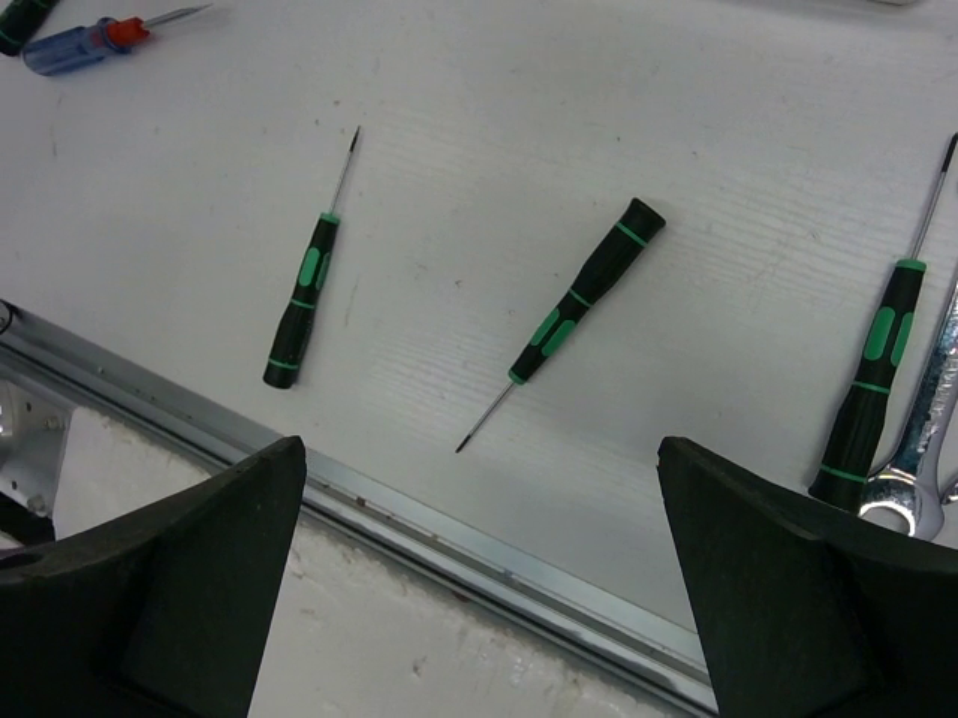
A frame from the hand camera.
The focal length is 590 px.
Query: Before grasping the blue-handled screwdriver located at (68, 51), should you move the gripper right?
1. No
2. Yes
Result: 1
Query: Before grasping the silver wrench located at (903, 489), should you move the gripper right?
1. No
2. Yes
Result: 2
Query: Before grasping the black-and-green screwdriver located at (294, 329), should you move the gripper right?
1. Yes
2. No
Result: 2
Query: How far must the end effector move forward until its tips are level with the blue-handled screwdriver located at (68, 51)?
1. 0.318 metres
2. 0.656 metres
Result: 1
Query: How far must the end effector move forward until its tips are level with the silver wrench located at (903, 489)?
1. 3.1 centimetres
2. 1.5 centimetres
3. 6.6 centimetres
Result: 1
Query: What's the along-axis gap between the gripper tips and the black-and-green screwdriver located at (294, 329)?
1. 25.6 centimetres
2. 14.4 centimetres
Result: 2
